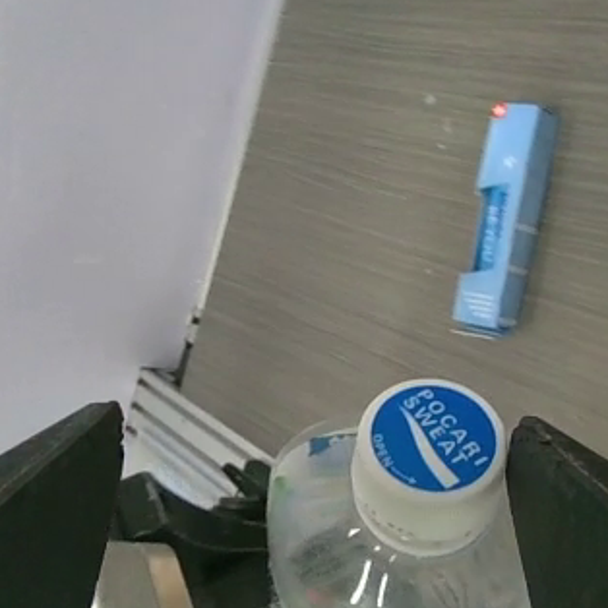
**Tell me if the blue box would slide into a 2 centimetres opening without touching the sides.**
nope

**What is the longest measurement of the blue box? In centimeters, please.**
16.6 centimetres

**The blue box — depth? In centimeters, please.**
53.9 centimetres

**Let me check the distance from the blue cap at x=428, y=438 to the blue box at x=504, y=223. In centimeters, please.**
42.0 centimetres

